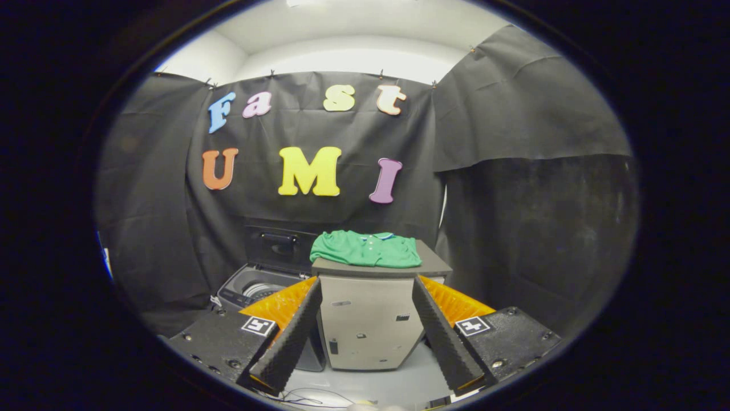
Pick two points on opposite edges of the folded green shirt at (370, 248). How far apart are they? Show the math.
True size ≈ 32.5 cm
Edges: (312, 245), (417, 252)
Size in pixels = √((417 − 312)² + (252 − 245)²) = 105 px
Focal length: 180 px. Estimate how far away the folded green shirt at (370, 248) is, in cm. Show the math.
Depth = focal length × true size ÷ size in pixels = 180 × 32.5 ÷ 105 = 55.7 cm
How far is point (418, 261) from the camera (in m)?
0.483
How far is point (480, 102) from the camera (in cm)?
52.8
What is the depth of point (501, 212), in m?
0.585
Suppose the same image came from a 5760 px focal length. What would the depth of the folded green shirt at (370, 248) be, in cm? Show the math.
Depth = focal length × true size ÷ size in pixels = 5760 × 32.5 ÷ 105 = 1782.9 cm
